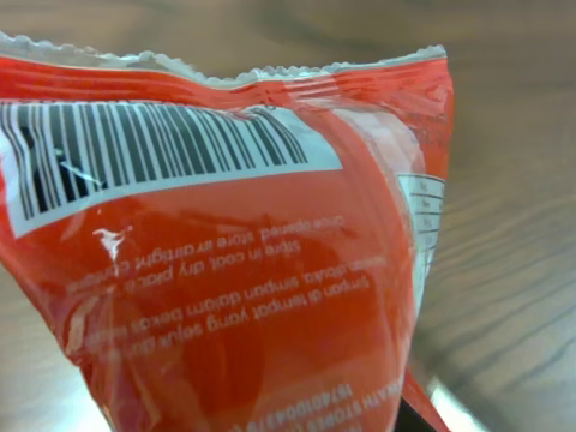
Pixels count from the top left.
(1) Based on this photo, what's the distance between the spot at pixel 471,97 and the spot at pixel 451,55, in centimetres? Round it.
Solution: 3 centimetres.
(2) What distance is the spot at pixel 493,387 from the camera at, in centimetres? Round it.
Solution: 26 centimetres.
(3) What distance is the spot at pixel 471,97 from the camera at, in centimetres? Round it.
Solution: 25 centimetres.
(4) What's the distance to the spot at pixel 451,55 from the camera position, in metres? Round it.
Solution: 0.25 metres.
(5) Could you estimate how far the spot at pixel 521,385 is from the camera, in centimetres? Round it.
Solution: 26 centimetres.
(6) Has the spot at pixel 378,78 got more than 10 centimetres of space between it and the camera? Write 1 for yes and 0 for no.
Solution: 1
